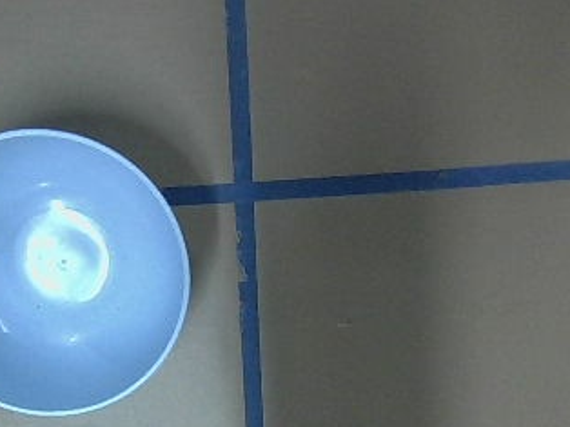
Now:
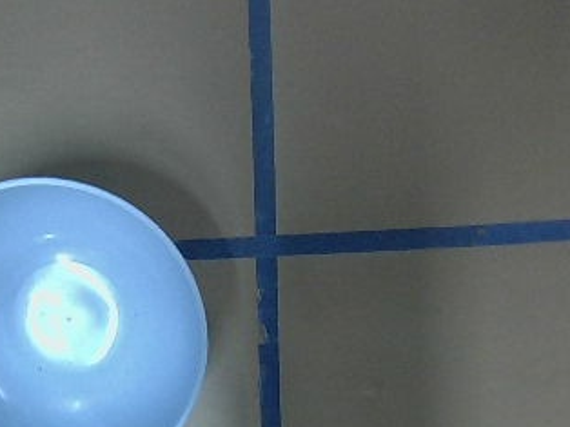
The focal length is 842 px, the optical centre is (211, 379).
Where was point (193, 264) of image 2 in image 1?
[177, 209]
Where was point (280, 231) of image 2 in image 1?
[256, 178]
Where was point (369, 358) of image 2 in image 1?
[340, 294]
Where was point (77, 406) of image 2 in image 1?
[73, 339]
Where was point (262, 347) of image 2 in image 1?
[242, 285]
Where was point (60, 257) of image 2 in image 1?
[55, 204]
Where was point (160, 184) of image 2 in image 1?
[145, 134]
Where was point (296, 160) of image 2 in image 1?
[270, 110]
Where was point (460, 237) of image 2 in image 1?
[422, 179]
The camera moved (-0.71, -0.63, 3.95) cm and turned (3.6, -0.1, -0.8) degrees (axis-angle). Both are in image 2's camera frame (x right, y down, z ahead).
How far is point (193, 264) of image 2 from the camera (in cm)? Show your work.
Match in image 1: (177, 209)
Lens distortion: small
With the camera's turn undone = (177, 209) rotated by (-3.6, 0.1, 0.8) degrees = (181, 263)
Shift in x = 181 - 193 = -12 px
Pixels from centre = 181 - 211 = -30 px
Depth = (focal length × move right - pixels from centre × move ahead) / shift = (842 × (-0.71) - (-30) × 3.95) / (-12) = (-597.82 - (-118.5)) / (-12) = -479.32 / (-12) = 39.9 cm
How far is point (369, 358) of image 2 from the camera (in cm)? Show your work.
Match in image 1: (340, 294)
Lens distortion: small
With the camera's turn undone = (340, 294) rotated by (-3.6, 0.1, 0.8) degrees = (342, 349)
Shift in x = 342 - 369 = -27 px
Pixels from centre = 342 - 211 = 131 px
Depth = (focal length × move right - pixels from centre × move ahead) / shift = (842 × (-0.71) - 131 × 3.95) / (-27) = (-597.82 - 517.45) / (-27) = -1115.27 / (-27) = 41.3 cm
